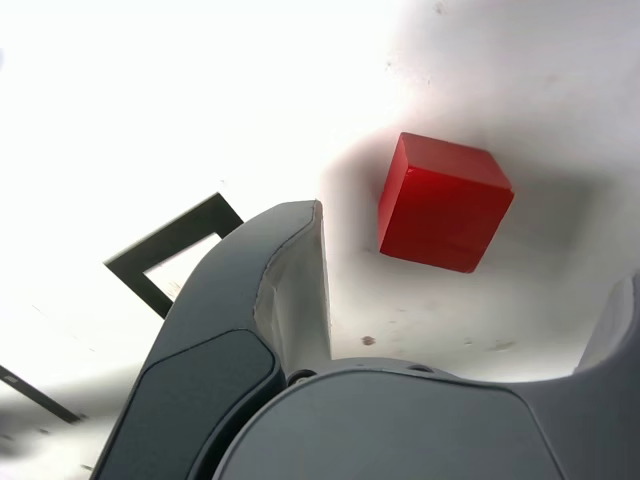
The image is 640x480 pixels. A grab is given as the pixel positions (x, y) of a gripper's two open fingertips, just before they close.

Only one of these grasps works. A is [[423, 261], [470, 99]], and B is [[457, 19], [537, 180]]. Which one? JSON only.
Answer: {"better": "A", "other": "slips"}

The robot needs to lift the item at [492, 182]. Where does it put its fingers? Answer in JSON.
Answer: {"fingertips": [[404, 265], [416, 85]]}

